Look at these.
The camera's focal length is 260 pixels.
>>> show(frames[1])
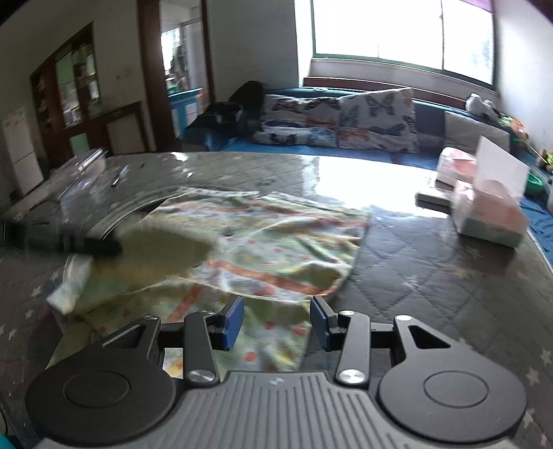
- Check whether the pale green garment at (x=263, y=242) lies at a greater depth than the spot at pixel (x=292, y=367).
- yes
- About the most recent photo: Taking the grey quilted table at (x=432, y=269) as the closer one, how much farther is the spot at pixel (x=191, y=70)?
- ~3.219 m
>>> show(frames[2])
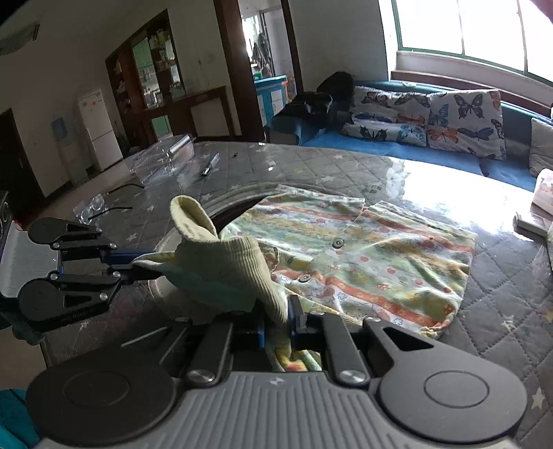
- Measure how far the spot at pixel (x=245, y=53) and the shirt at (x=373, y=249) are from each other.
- ~2.870 m
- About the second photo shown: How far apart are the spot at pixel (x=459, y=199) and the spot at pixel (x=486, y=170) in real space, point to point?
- ~1.203 m
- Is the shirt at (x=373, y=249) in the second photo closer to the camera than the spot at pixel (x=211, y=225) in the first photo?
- yes
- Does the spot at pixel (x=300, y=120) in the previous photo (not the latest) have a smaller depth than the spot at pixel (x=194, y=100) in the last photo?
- yes
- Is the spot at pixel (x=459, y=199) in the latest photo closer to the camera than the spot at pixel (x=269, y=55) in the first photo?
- yes
